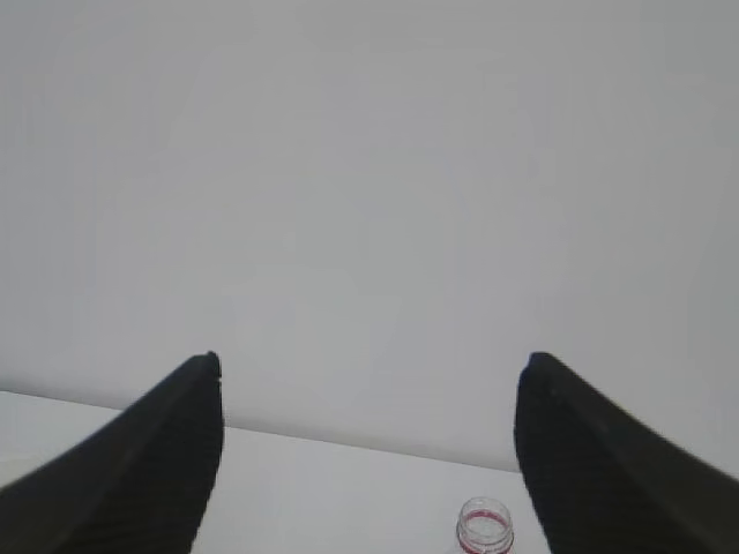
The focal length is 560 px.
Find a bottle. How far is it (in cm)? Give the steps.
Position in the image: (485, 529)
Opposite edges: (456, 525), (512, 525)
Size in pixels = 512 - 456 = 56 px
Real size ~ 3.1 cm
Distance = focal length * real size / size in pixels = 560 * 3.1 / 56 = 31.0 cm
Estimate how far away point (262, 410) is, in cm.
71.0
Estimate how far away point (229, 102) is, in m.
0.563
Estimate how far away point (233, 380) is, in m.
0.700
